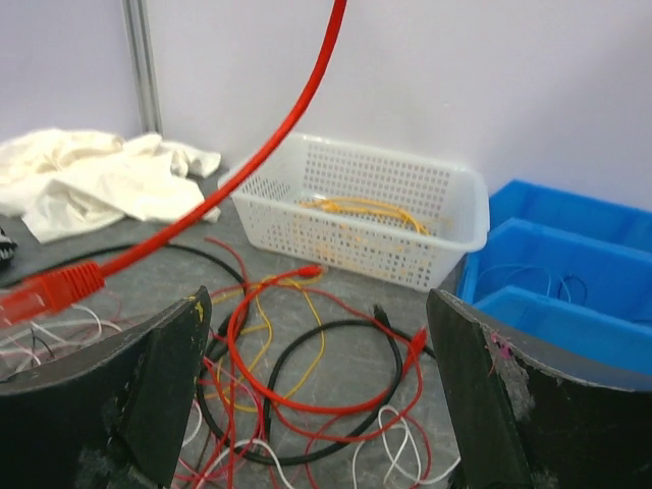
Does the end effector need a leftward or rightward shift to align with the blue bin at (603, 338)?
Right, I think.
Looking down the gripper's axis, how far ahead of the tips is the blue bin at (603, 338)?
About 8.7 cm.
